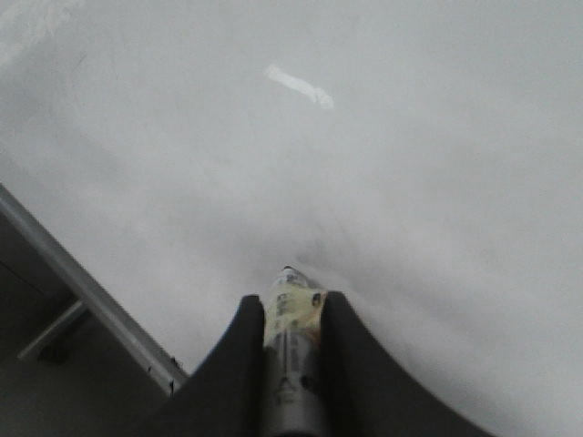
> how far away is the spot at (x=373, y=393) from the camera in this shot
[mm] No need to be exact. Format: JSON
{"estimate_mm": 71}
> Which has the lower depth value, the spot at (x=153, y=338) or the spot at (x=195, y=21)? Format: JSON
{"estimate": "spot at (x=195, y=21)"}
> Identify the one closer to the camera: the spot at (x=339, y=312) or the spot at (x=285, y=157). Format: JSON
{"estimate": "spot at (x=339, y=312)"}
